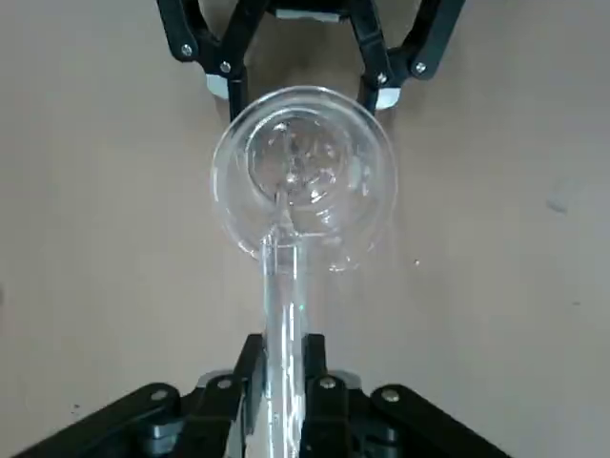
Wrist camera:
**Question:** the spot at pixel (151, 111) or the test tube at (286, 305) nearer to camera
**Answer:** The test tube at (286, 305).

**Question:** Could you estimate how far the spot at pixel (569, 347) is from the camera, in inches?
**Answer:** 12 inches.

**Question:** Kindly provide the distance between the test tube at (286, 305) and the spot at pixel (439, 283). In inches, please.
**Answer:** 7 inches.

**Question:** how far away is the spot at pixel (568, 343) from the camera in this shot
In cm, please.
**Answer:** 30 centimetres.

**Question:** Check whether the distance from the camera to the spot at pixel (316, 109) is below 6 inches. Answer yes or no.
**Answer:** No.

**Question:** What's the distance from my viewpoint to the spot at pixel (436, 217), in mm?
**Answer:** 263 millimetres.

